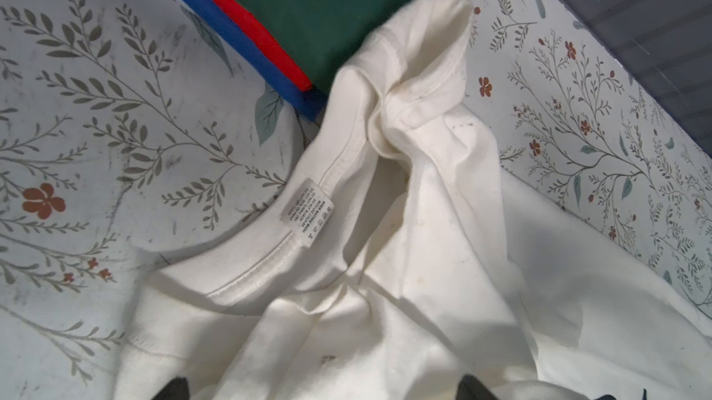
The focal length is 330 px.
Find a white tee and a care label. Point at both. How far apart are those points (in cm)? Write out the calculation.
White tee: pixel (409, 273), depth ≈ 19.9 cm
Care label: pixel (306, 215), depth ≈ 19.2 cm
Offset in the image plane ≈ 7.1 cm
Depth offset = 19.9 − 19.2 = 0.7 cm
Distance = √(offset in the image plane² + depth offset²) = √(7.1² + 0.7²) = 7.1 cm
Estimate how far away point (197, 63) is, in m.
0.175
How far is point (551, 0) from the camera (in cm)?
32.9
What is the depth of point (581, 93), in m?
0.336
